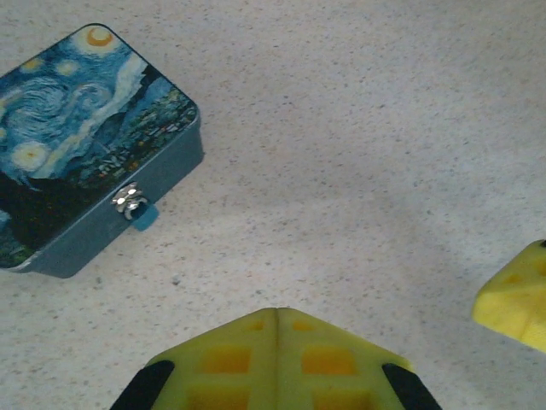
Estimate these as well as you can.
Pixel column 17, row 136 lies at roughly 235 mm from the camera.
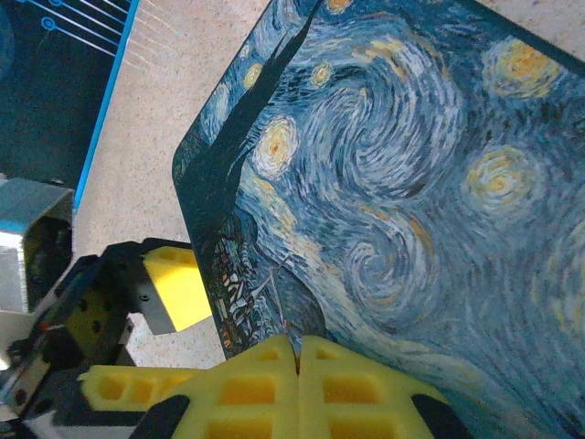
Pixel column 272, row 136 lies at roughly 132 mm from the camera.
